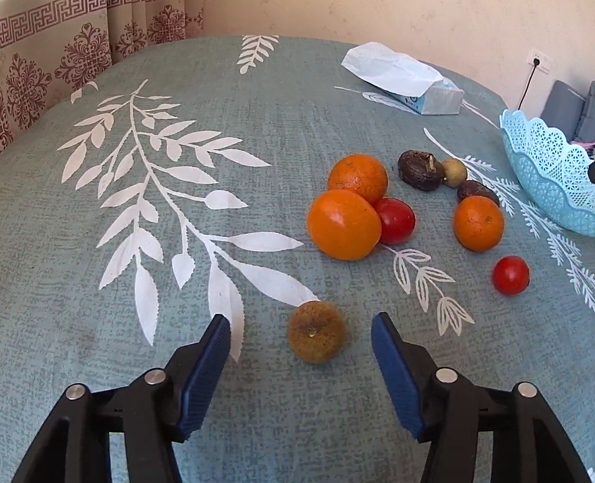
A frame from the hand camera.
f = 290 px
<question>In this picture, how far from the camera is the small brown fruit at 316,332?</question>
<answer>11.5 centimetres</answer>
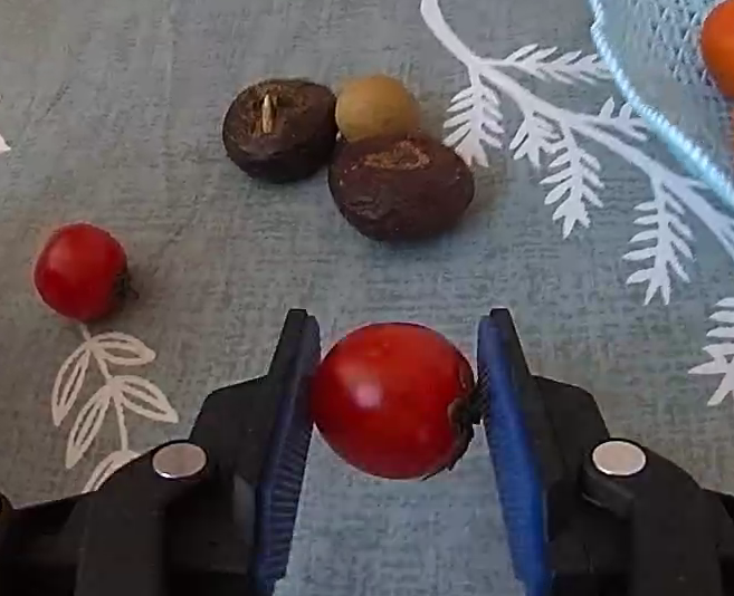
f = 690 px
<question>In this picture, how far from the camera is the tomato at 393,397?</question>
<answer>11.4 centimetres</answer>
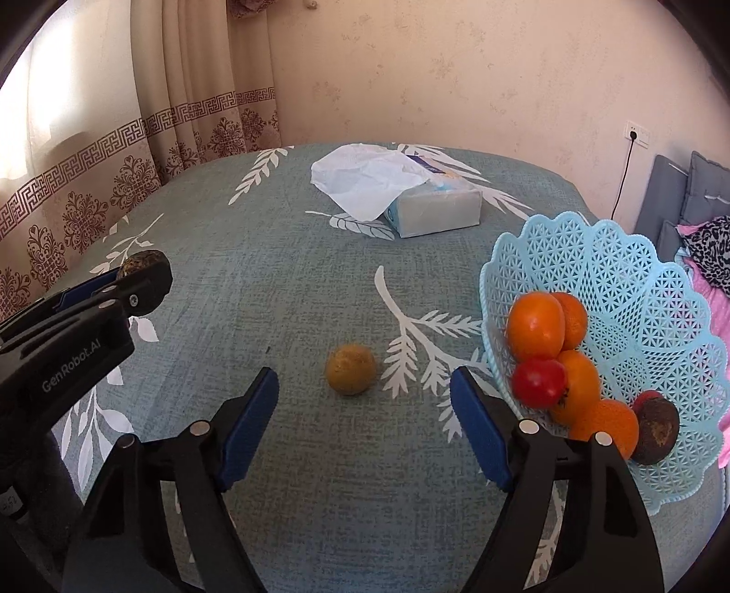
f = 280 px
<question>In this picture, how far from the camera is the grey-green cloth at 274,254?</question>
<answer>24.4 centimetres</answer>
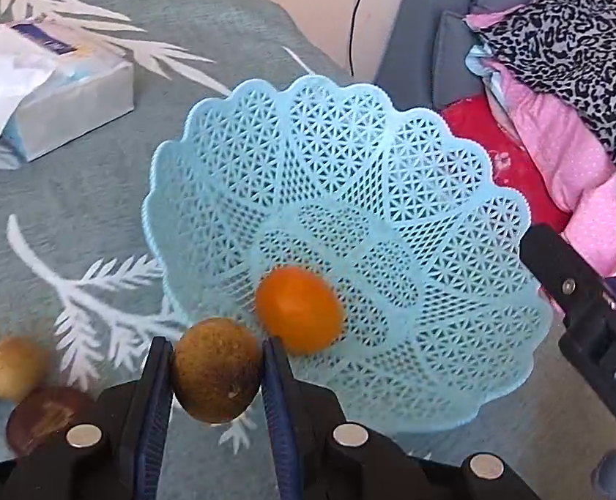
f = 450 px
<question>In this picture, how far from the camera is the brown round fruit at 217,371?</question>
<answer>10.7 centimetres</answer>
